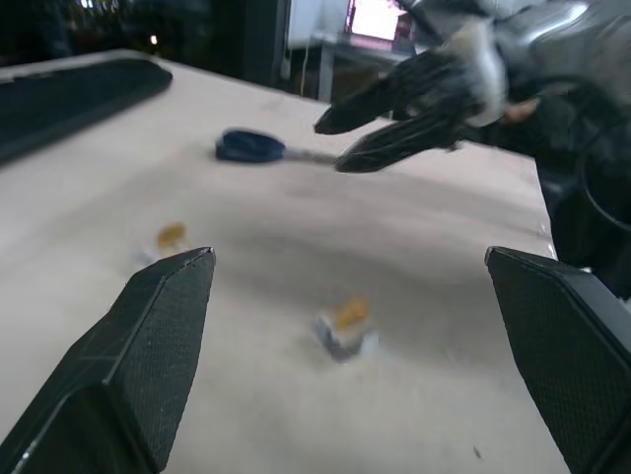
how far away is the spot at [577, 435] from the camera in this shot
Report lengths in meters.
About 0.066 m from the camera.
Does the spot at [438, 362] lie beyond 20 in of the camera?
No.
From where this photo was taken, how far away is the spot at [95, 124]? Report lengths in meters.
It's roughly 0.465 m from the lens.
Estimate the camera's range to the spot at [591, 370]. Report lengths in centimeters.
The depth is 6.3 cm.
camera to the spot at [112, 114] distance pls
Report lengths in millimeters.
I'd estimate 481 mm.
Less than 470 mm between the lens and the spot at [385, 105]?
Yes.
